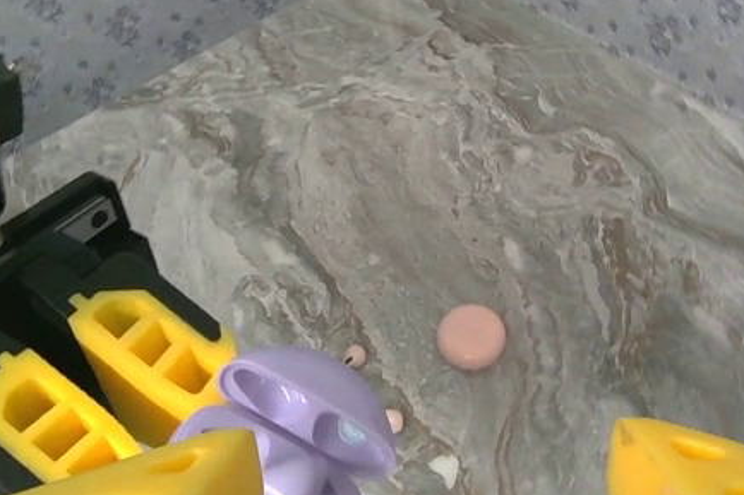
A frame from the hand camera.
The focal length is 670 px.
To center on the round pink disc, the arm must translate right.
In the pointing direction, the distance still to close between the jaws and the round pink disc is 32.3 cm.
